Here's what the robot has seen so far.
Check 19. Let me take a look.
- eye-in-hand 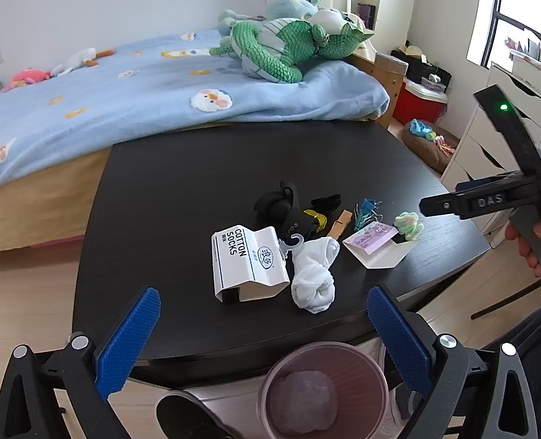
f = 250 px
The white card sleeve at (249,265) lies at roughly 21 cm from the camera.
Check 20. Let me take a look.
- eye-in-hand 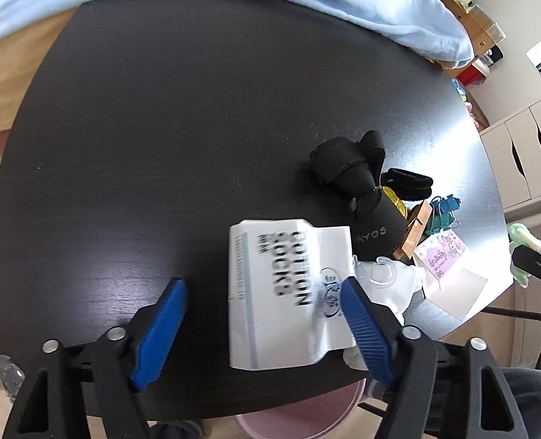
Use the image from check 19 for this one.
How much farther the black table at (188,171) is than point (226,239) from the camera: 12 cm.
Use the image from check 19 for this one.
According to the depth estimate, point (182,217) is 30 cm from the camera.
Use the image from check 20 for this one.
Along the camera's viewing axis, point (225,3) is 20 cm out.
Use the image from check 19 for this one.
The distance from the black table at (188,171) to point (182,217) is 9 cm.
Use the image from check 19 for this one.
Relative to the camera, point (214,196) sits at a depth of 33 cm.
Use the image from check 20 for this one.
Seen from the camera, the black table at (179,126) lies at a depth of 15 cm.
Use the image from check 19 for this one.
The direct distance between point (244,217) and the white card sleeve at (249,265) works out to 10 cm.
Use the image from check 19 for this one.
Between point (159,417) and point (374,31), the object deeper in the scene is point (374,31).
